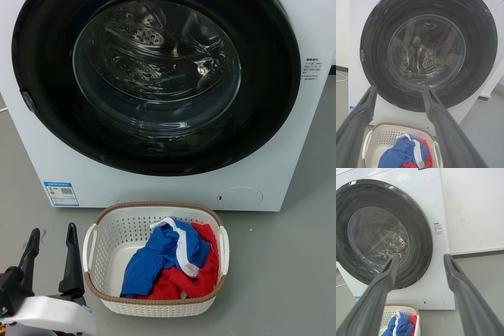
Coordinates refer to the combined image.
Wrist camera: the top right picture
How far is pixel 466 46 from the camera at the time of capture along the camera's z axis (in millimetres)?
435

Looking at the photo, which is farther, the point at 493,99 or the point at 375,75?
the point at 493,99

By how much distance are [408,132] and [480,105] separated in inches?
37.72

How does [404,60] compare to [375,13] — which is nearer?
[375,13]

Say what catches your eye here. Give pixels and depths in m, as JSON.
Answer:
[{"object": "washing machine door", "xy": [480, 58], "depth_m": 0.443}, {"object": "white laundry basket", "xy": [382, 140], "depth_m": 0.564}]

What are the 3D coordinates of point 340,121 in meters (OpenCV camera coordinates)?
(-0.462, 0.222, 0.610)

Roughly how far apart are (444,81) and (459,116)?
232mm

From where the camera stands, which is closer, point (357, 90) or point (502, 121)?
point (357, 90)

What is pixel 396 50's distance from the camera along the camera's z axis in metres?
0.465

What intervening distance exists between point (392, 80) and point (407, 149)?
0.304 metres

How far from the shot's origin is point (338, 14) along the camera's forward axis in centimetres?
79.8

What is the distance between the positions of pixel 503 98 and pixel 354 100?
5.743 ft

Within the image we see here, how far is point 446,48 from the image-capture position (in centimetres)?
47.5

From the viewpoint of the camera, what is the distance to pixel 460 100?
523 mm

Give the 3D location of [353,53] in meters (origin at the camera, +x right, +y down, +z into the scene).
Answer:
(-0.263, -0.120, 0.414)

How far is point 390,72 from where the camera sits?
18.86 inches

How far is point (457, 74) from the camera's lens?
1.640ft

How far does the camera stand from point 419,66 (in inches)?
20.53
